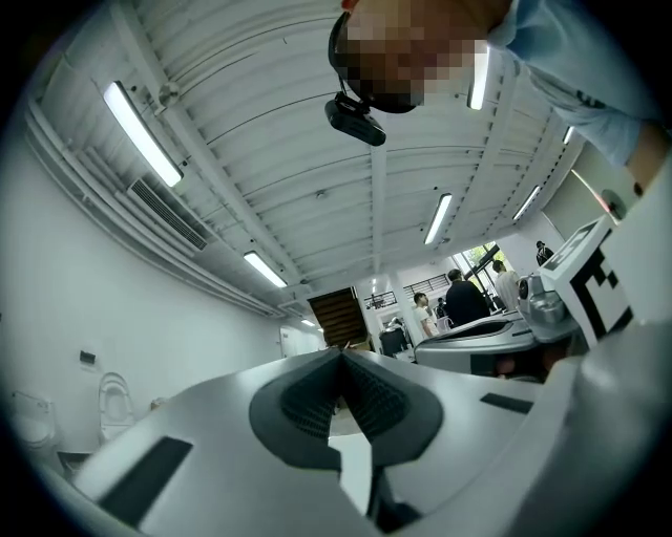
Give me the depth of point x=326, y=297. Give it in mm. 4669 mm
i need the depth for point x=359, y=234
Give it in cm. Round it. 285 cm
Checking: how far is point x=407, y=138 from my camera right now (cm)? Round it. 147 cm
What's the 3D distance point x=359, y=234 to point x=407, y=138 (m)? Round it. 1.70 m
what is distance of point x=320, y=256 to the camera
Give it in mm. 3154 mm
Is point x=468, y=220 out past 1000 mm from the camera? yes
